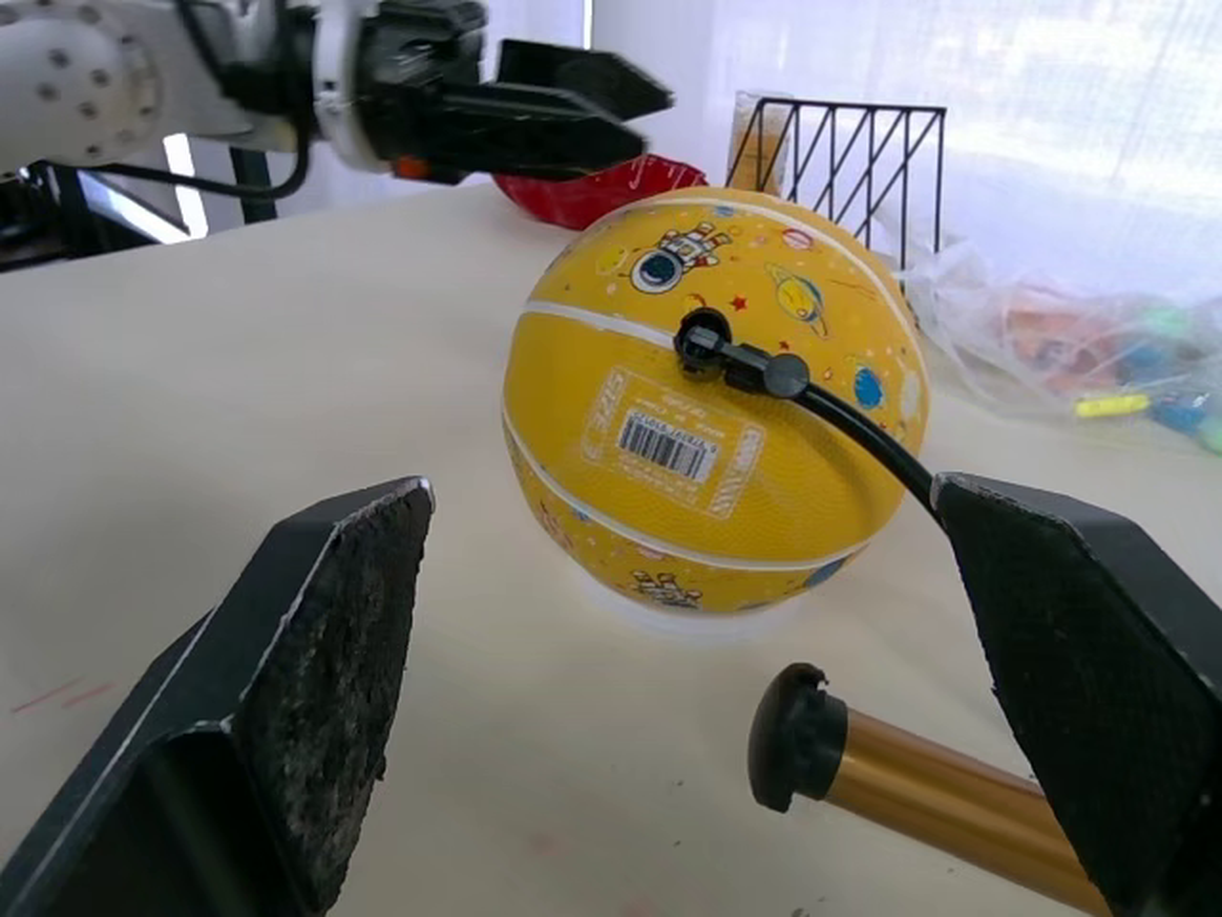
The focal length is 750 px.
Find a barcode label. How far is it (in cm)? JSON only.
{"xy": [646, 438], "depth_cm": 25.3}
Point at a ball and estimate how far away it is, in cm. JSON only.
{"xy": [701, 497], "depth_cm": 25.4}
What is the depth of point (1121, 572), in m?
0.067
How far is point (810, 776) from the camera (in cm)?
21.9
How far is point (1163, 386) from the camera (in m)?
0.487
